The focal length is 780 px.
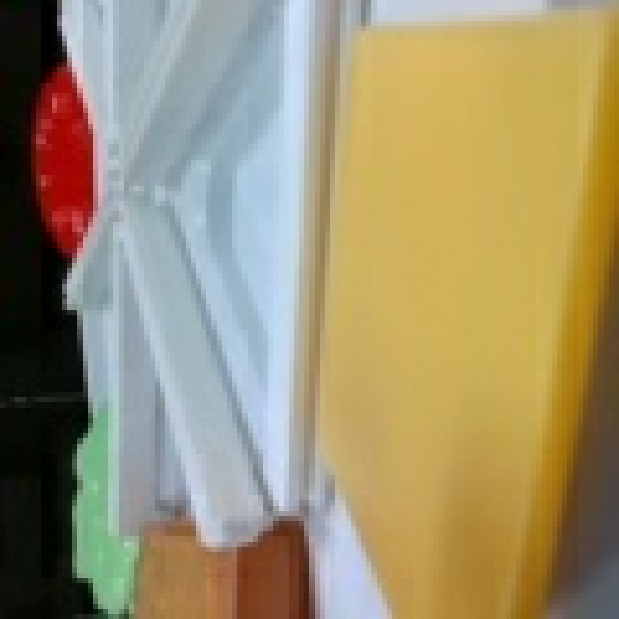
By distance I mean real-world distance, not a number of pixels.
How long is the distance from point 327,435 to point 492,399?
0.184 ft

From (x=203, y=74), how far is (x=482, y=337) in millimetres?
89

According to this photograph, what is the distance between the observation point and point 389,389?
0.090 meters

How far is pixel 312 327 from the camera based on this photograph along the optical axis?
0.388ft

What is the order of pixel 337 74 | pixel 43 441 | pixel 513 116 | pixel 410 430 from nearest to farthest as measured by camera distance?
pixel 513 116 < pixel 410 430 < pixel 337 74 < pixel 43 441

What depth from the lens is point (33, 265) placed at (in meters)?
0.604

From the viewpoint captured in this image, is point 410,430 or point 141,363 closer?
point 410,430

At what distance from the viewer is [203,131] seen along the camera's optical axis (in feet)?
0.502

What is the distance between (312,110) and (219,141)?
5.0 centimetres

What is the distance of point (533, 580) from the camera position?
60 mm

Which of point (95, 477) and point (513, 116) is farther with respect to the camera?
point (95, 477)

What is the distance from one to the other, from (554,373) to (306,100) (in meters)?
0.068

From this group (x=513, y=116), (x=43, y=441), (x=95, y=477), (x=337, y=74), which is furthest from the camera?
(x=43, y=441)

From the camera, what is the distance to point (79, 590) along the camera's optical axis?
70.3cm

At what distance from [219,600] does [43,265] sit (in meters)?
0.520

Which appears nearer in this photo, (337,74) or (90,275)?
(337,74)

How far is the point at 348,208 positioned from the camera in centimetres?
10.7

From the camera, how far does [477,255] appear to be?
67 mm

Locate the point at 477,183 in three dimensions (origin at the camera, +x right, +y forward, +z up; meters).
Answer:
(0.012, 0.067, 0.013)

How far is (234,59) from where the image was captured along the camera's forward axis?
0.131m

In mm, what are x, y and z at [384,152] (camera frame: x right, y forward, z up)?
(6, 93, 22)

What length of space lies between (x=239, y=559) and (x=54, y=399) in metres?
0.551

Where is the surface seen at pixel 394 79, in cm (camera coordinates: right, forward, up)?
(0.7, 9.0, 2.9)
